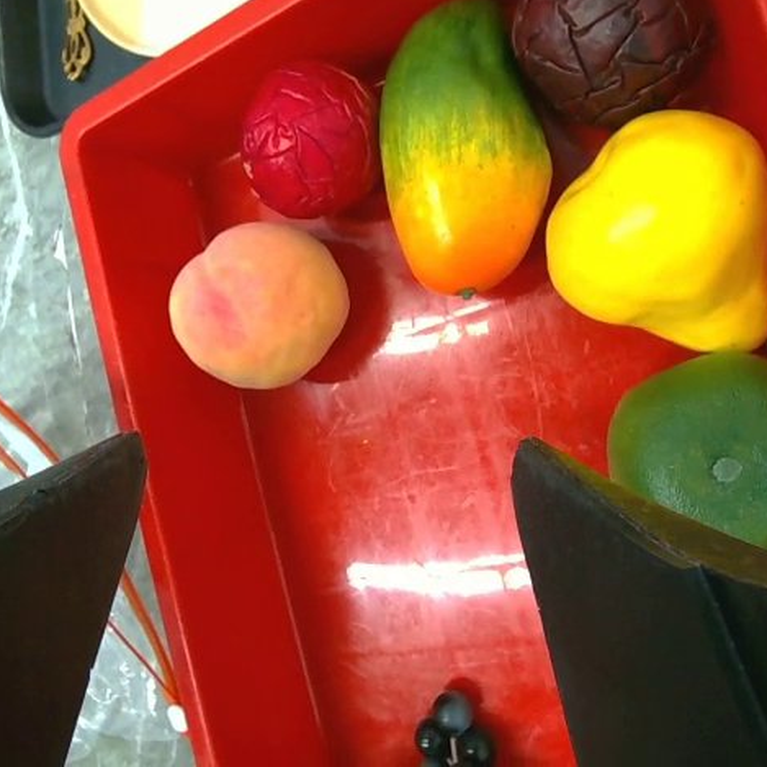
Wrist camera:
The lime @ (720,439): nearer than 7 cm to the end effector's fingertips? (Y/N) N
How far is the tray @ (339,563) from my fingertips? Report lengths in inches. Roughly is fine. About 8 in straight-line.
